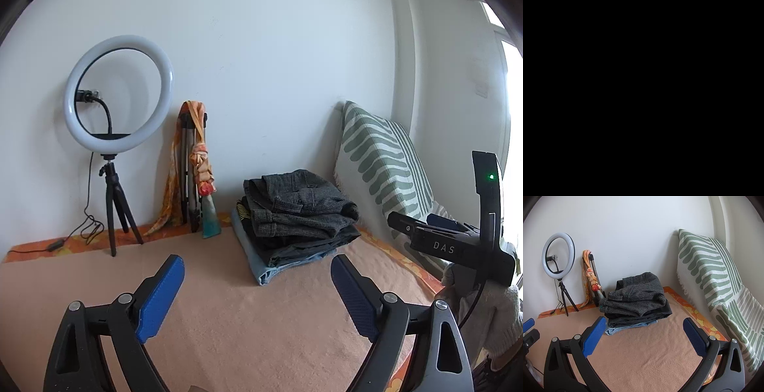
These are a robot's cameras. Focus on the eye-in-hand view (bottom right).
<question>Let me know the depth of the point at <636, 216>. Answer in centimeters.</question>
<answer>The camera is 40.1 centimeters from the point at <636, 216>.</answer>
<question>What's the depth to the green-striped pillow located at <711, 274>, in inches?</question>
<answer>I'd say 14.9 inches.</answer>
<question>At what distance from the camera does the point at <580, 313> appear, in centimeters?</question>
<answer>Somewhere near 44.0 centimeters.</answer>
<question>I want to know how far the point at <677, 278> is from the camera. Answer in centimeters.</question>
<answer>Looks like 67.7 centimeters.</answer>
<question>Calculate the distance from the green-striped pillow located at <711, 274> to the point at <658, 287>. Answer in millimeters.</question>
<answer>About 305 millimeters, straight-line.</answer>
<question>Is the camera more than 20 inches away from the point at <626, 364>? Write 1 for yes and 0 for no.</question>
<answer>0</answer>
